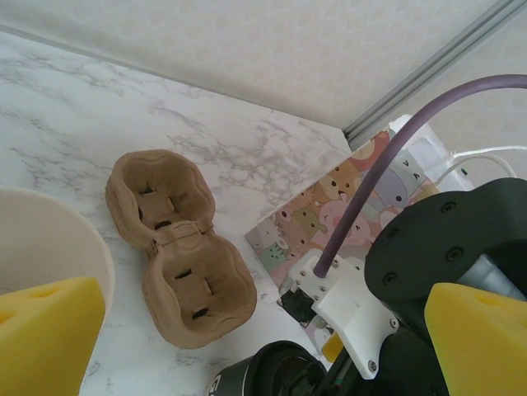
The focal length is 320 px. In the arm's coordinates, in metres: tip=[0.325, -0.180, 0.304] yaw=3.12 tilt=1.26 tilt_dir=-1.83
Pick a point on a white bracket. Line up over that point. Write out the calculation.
White bracket: at (350, 309)
Going straight down, the gripper lands at: (73, 394)
Offset right in the picture ≈ 0.103 m
Offset up in the picture ≈ 0.033 m
Picture right, in the arm's axes = (cos(yaw), sin(yaw)) = (cos(3.12), sin(3.12)) = (-1.000, 0.022)
Picture up, in the arm's axes = (-sin(yaw), cos(yaw)) = (-0.022, -1.000)
Move = offset right × picture right + offset up × picture up = 0.103 × (-1.000, 0.022) + 0.033 × (-0.022, -1.000) = (-0.104, -0.031) m
Goal = tip + move = (0.325, -0.180) + (-0.104, -0.031) = (0.221, -0.211) m
Length of the move = √((-0.104)² + (-0.031)²) = 0.109 m
Lined up to begin with (within 0.02 m)? 0.109 ≥ 0.02, so no
